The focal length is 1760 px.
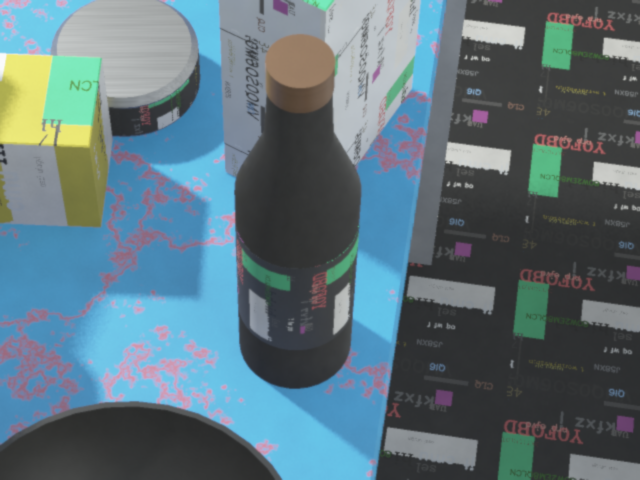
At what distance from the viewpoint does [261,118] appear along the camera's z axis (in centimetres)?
94.0

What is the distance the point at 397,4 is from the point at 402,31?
0.03 m

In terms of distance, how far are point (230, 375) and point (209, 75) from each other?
0.673 feet

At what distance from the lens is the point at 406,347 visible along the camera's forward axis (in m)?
2.01

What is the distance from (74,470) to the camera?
0.87 metres

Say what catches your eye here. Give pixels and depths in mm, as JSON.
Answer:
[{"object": "bottle", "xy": [297, 225], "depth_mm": 804}]

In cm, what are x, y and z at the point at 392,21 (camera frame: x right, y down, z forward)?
(3.9, -11.8, 94.4)

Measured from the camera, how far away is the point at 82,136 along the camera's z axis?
36.19 inches

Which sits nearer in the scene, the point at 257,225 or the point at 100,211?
the point at 257,225

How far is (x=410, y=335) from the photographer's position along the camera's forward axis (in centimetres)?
202.0

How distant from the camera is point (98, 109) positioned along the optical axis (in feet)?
3.10

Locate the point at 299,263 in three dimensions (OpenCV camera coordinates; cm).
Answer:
(-1.0, 1.1, 82.4)

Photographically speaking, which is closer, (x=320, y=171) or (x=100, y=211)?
(x=320, y=171)

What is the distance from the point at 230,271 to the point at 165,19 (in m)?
0.16

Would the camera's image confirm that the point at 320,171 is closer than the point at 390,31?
Yes

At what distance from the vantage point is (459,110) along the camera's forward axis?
7.243 ft

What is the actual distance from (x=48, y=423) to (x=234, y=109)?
0.20 meters

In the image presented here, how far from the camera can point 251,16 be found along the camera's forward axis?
34.51 inches
